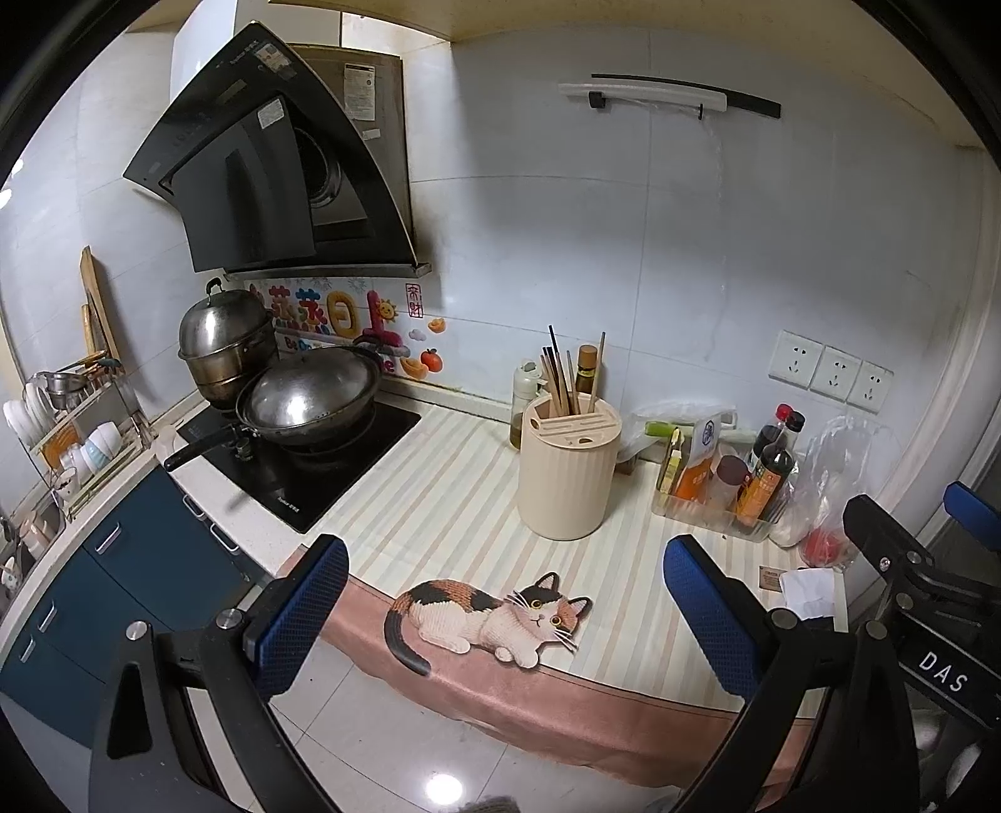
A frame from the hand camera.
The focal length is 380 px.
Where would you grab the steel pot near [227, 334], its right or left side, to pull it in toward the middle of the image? right
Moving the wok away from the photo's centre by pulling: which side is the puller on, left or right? left
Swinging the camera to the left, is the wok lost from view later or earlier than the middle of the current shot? later
